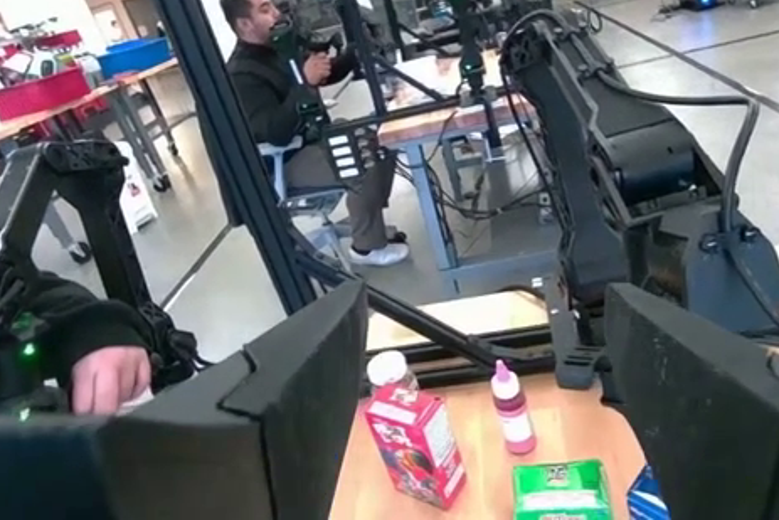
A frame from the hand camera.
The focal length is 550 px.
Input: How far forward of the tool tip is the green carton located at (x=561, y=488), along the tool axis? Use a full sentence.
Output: The approach depth from the fingertips to the green carton located at (x=561, y=488) is about 8.7 inches.
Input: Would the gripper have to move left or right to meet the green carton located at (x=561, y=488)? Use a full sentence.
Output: Aligning the TCP with the green carton located at (x=561, y=488) requires a shift to the right.
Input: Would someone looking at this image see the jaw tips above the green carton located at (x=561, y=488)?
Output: Yes.
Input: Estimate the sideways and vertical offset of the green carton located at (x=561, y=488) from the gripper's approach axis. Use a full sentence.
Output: The alignment correction needed for the green carton located at (x=561, y=488) in the gripper frame is 3.2 inches to the right and 11.4 inches down.
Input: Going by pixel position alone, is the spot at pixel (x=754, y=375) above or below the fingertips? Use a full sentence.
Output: The spot at pixel (x=754, y=375) appears below the fingertips in the picture.
